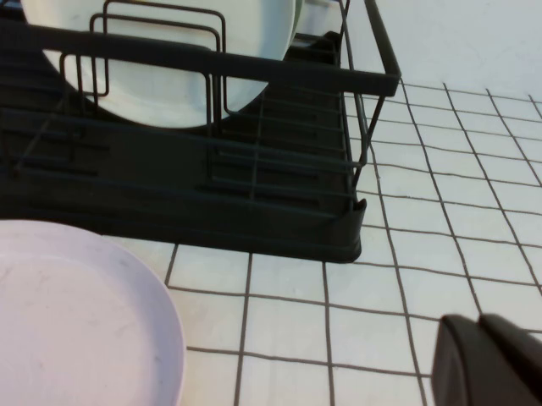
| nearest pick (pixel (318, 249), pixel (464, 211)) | Pixel (318, 249). |
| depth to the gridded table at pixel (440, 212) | 15.8 in. |
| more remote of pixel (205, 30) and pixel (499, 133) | Pixel (499, 133). |
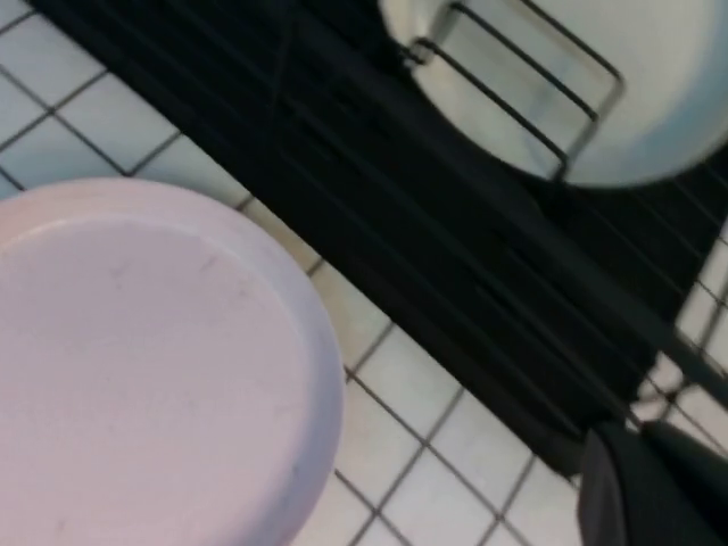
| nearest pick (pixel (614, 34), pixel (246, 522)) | Pixel (246, 522). |
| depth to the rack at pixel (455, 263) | 15.1 in. |
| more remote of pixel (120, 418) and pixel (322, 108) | Pixel (322, 108). |
